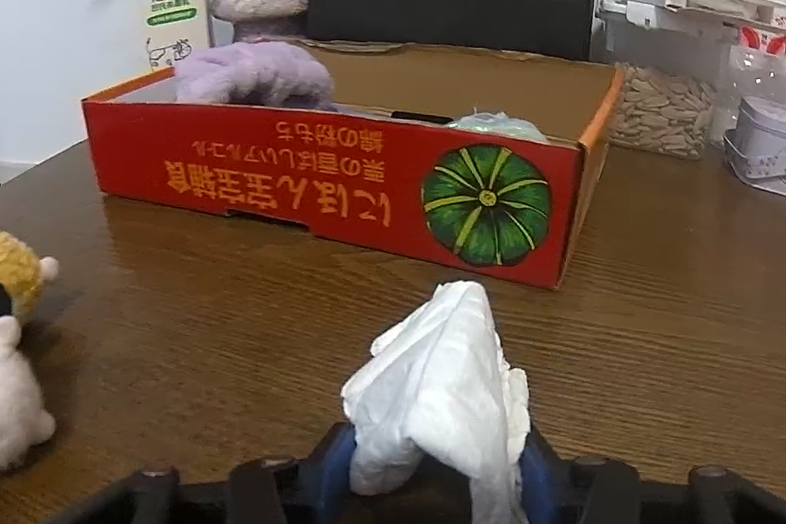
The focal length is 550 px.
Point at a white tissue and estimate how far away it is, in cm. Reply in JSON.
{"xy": [434, 388], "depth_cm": 11.5}
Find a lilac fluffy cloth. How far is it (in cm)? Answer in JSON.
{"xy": [256, 72], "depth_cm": 27.6}
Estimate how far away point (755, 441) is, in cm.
17.7
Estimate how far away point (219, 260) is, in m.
0.27
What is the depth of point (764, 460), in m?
0.17
